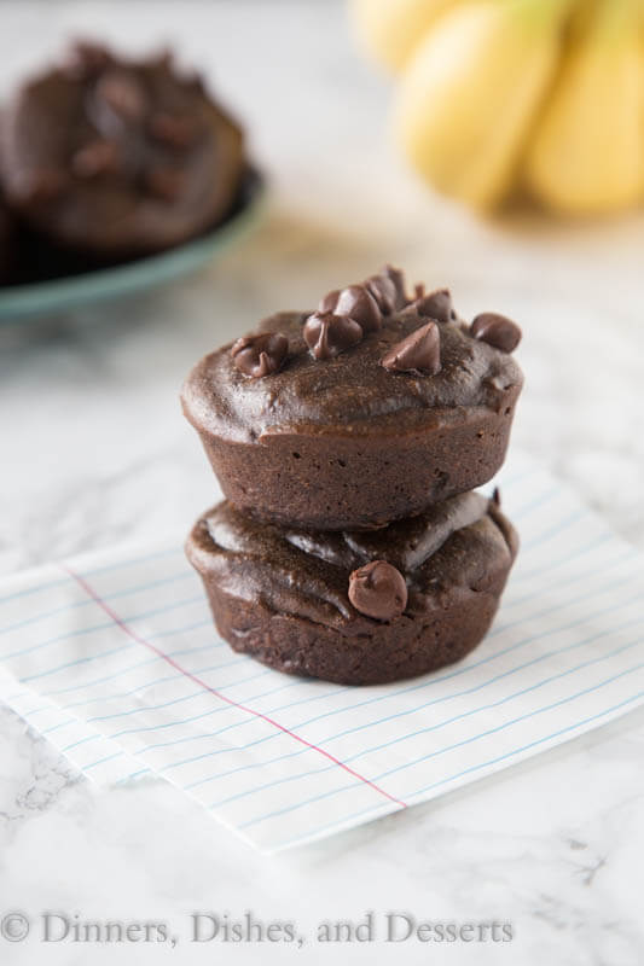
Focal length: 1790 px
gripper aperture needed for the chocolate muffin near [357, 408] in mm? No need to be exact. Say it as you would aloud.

Sixty-six millimetres

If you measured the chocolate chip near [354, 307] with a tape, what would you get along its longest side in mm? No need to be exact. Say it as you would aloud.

Twelve millimetres

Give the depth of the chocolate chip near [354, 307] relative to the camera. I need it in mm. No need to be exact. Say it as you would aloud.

Three hundred sixty-three millimetres

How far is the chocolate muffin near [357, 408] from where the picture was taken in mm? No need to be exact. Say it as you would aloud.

Three hundred fifty-one millimetres

